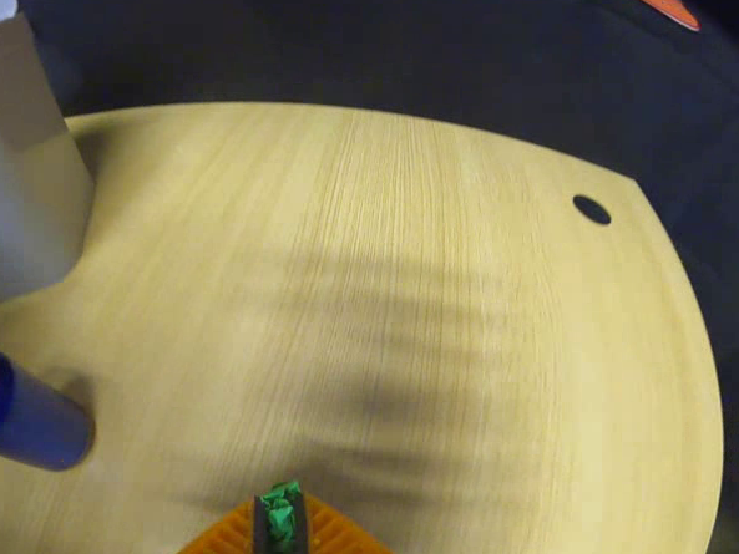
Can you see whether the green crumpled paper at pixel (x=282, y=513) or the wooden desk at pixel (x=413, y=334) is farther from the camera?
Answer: wooden desk
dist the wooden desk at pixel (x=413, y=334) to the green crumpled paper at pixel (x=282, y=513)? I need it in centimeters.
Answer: 20.2
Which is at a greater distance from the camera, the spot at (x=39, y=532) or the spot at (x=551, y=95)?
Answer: spot at (x=551, y=95)
